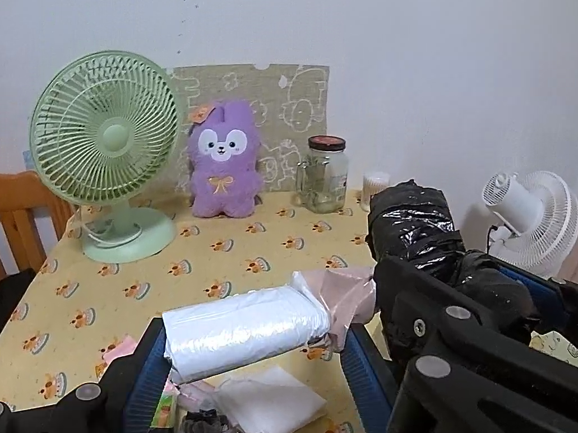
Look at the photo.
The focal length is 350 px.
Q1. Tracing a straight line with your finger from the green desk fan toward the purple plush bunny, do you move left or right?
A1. right

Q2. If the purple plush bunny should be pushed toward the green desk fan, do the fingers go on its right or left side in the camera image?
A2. right

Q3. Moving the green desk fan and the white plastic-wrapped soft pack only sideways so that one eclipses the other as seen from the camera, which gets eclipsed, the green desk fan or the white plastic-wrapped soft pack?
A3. the green desk fan

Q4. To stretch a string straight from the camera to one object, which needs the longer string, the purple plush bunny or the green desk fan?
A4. the purple plush bunny

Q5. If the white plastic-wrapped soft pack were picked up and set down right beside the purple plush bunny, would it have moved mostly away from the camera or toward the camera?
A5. away from the camera

